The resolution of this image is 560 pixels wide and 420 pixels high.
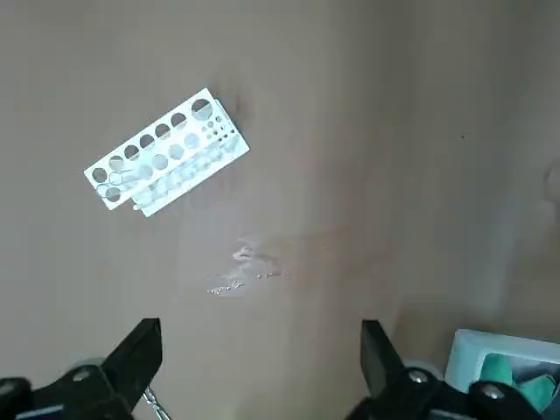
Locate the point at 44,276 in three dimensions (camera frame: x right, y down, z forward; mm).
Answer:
(-438, 115, 621)

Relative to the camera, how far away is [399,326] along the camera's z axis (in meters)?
0.63

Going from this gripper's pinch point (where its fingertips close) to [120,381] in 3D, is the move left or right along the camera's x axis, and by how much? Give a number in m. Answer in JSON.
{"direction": "left", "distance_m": 0.043}

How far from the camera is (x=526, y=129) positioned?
57.1cm

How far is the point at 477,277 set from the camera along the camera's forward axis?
61.6 centimetres

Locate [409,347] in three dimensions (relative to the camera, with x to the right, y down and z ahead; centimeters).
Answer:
(24.4, 25.3, 64.1)

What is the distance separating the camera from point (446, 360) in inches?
25.36

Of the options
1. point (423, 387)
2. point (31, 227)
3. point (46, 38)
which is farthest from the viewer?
point (31, 227)

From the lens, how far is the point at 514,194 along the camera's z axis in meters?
0.59

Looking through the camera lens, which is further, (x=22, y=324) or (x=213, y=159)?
(x=22, y=324)

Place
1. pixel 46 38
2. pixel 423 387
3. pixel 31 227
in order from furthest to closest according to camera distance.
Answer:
pixel 31 227 → pixel 46 38 → pixel 423 387

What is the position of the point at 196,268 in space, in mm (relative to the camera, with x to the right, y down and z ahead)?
(-154, 97, 616)

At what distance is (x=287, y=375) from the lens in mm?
652

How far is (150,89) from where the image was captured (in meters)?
0.56

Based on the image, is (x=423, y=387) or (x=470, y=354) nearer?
(x=423, y=387)

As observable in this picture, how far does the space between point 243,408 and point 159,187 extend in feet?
1.50

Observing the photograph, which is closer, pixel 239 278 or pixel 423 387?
pixel 423 387

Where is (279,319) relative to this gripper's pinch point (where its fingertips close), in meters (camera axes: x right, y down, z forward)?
(0.005, 0.145, 0.476)

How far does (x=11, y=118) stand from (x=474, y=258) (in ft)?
2.78

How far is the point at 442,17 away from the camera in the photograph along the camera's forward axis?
0.54 m

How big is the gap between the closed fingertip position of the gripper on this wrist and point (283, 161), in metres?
0.45

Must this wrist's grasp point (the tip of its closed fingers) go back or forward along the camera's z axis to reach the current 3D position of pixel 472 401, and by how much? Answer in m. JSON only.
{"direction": "back", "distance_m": 0.065}

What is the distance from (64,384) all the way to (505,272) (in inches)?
27.67

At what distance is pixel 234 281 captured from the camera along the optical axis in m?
0.62

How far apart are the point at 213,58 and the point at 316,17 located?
0.18m

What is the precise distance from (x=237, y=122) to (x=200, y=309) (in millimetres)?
346

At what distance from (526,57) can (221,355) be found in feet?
2.44
